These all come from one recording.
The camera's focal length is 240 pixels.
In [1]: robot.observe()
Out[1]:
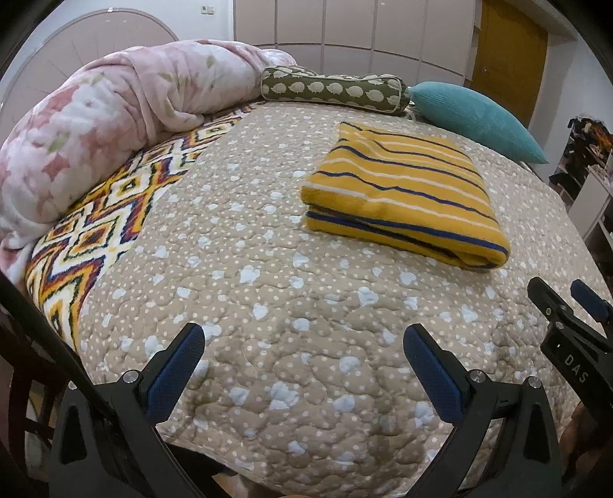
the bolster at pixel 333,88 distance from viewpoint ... 0.486 metres
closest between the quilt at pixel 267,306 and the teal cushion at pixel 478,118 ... The quilt
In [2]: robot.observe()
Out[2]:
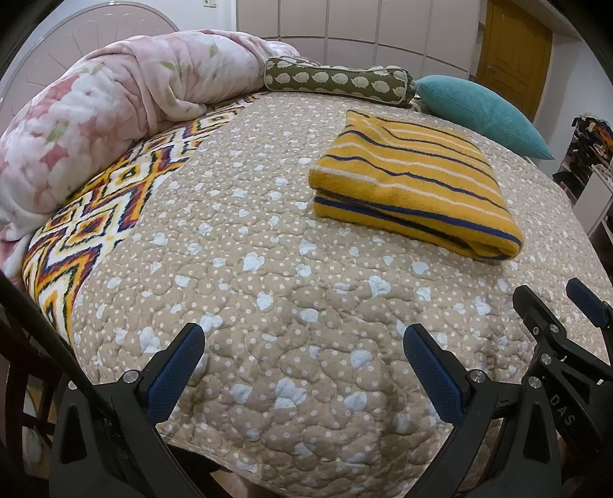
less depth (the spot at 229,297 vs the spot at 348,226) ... The spot at 229,297
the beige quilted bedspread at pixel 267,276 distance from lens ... 0.164 metres
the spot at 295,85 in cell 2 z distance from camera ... 0.508 metres
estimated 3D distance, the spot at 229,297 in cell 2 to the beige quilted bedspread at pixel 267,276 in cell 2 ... 0.031 metres
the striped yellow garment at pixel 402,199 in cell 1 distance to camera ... 0.185 metres
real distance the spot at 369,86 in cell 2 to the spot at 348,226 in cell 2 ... 0.476 metres
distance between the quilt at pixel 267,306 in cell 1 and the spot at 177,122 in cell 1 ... 0.463 metres
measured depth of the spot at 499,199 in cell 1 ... 0.288 metres
